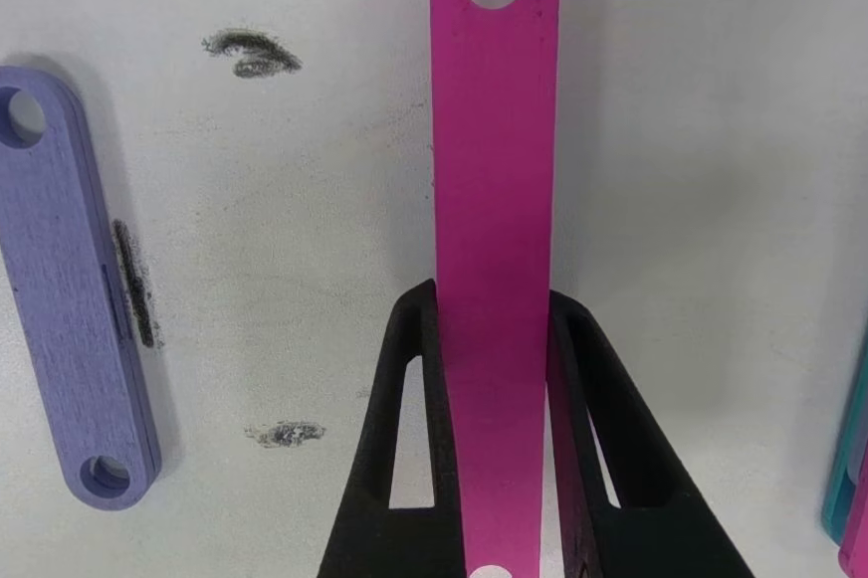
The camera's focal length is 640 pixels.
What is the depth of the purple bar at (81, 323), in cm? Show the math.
Real size ≈ 8.7 cm
Edges: (10, 65), (132, 506)
Apparent size = √((132 − 10)² + (506 − 65)²) = 458 px
Distance = focal length × real size ÷ apparent size = 640 × 8.7 ÷ 458 = 12.2 cm
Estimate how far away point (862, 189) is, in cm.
12.3
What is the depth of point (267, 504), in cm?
14.5
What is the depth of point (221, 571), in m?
0.15
